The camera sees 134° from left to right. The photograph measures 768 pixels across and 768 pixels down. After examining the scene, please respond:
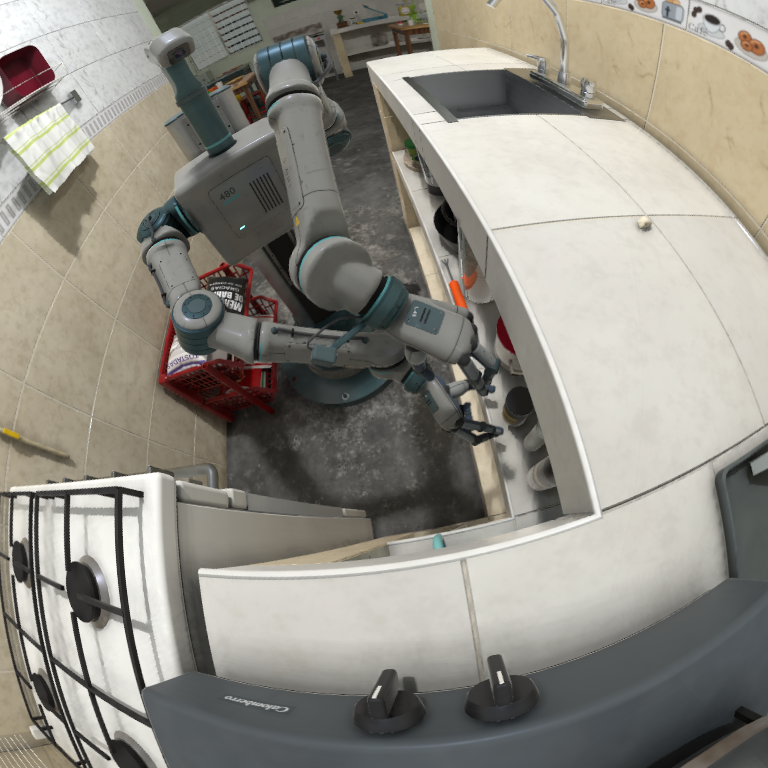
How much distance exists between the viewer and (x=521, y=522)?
530 mm

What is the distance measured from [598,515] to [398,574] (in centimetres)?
15.6

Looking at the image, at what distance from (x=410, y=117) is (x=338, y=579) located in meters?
0.743

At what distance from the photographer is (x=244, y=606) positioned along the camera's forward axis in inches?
8.63

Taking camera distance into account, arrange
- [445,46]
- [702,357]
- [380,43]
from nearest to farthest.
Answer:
1. [702,357]
2. [445,46]
3. [380,43]

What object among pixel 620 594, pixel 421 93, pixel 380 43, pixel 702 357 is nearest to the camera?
pixel 620 594

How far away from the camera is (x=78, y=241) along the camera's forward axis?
0.628 meters

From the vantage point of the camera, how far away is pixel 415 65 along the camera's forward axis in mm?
690

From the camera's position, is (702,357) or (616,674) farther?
(702,357)

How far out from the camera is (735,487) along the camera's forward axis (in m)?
0.160

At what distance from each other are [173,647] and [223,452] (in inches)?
46.98

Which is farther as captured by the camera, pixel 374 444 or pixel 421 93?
pixel 374 444

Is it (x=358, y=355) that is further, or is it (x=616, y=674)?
(x=358, y=355)

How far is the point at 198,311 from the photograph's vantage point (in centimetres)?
45.4

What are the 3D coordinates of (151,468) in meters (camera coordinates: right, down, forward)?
(-0.302, 0.110, 0.342)

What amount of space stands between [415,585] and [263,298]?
1.346 m

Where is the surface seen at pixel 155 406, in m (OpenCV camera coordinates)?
(-0.783, 0.077, 0.936)

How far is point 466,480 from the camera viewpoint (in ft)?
3.507

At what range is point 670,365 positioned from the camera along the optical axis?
223 mm

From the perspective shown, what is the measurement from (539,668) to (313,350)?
358 millimetres

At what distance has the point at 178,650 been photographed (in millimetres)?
193

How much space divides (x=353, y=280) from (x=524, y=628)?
13.60 inches

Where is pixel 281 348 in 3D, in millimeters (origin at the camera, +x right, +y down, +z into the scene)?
(-165, -57, 508)
